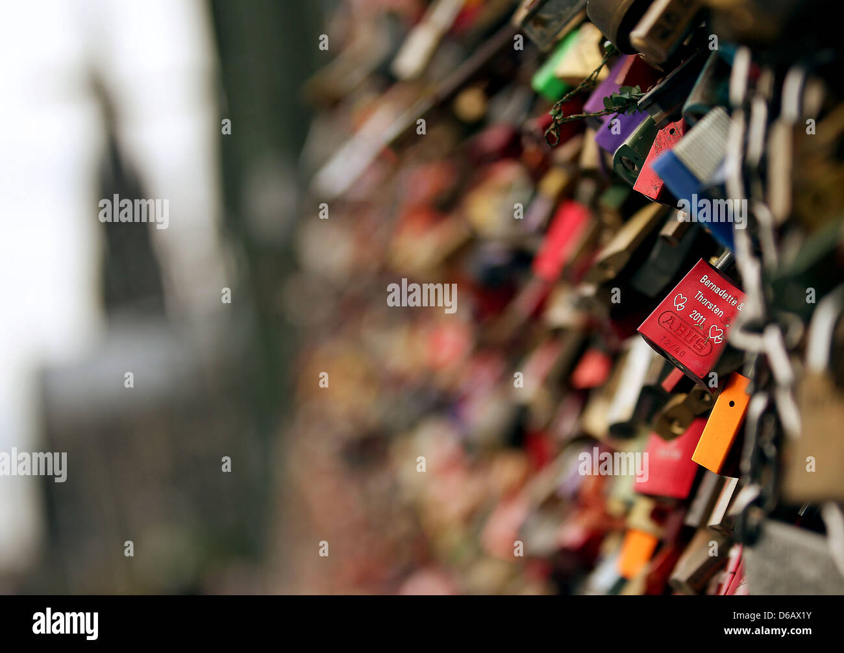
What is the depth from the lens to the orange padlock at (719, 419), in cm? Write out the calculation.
Opposite edges: (733, 373), (717, 474)
True size across the line of sight ~ 4.3 cm
Apparent size = sqrt((733 - 717)**2 + (474 - 373)**2) = 102 px
Focal length ~ 2400 px
Distance = focal length * true size / apparent size = 2400 * 4.3 / 102 = 101.2 cm
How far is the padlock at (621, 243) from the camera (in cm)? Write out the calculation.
Opposite edges: (658, 203), (591, 283)
True size across the line of sight ~ 4.7 cm
Apparent size = sqrt((658 - 591)**2 + (283 - 203)**2) = 104 px
Distance = focal length * true size / apparent size = 2400 * 4.7 / 104 = 108.5 cm
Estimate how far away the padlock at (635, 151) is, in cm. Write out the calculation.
Opposite edges: (650, 116), (620, 178)
True size across the line of sight ~ 2.9 cm
Apparent size = sqrt((650 - 620)**2 + (178 - 116)**2) = 69 px
Distance = focal length * true size / apparent size = 2400 * 2.9 / 69 = 100.9 cm
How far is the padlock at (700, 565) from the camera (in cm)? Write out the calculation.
Opposite edges: (720, 531), (681, 594)
True size across the line of sight ~ 3.3 cm
Apparent size = sqrt((720 - 681)**2 + (594 - 531)**2) = 74 px
Distance = focal length * true size / apparent size = 2400 * 3.3 / 74 = 107.0 cm
